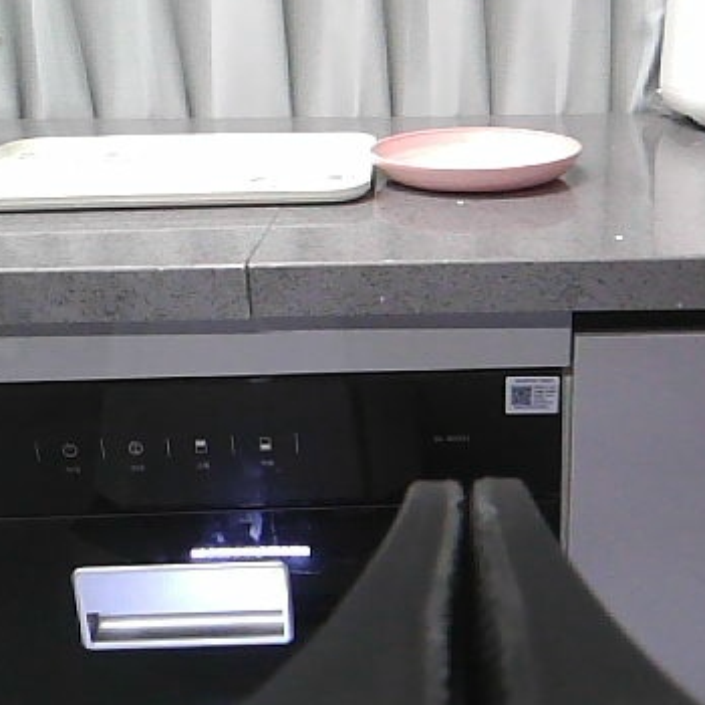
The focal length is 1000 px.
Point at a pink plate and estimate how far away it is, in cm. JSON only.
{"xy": [444, 160], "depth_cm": 96.6}
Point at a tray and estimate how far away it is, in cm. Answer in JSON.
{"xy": [19, 186], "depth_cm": 89.1}
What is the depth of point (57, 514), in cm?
76.3
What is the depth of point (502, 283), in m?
0.70
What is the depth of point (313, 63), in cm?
130.8
